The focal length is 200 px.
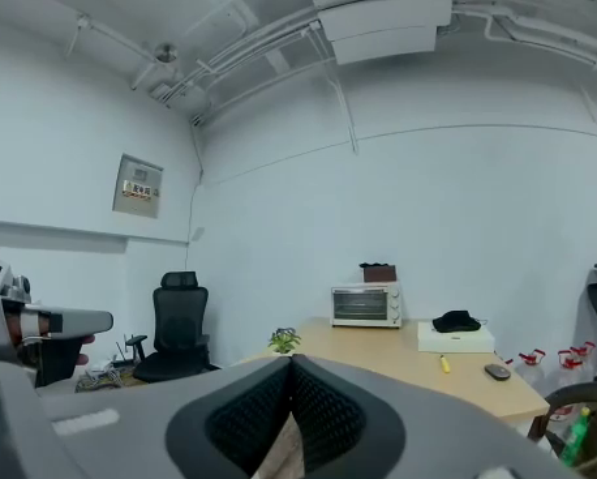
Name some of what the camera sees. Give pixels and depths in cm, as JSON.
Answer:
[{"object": "table", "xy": [425, 362], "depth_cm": 57.0}]

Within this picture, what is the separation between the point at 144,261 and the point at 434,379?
2177 millimetres

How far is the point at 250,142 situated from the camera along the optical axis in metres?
1.942

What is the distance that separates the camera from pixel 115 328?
1237 mm

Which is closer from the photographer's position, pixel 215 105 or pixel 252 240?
pixel 252 240

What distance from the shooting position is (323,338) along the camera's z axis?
37.04 inches

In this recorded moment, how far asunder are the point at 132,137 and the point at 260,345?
7.678ft

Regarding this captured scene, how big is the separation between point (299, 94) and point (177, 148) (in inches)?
56.18

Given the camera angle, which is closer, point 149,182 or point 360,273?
point 360,273

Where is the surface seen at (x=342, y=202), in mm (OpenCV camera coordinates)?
(331, -280, 1483)

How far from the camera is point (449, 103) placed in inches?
48.43

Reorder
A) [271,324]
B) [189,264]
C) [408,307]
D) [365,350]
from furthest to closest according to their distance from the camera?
[189,264] → [271,324] → [408,307] → [365,350]

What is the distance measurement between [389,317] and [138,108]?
284.9cm

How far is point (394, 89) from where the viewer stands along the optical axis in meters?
1.424

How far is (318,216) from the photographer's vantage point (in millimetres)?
1544

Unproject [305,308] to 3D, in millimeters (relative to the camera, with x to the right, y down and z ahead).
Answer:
(58, 541, 1482)

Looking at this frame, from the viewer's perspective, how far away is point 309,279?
1.501 m

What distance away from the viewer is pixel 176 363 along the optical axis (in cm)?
113.3
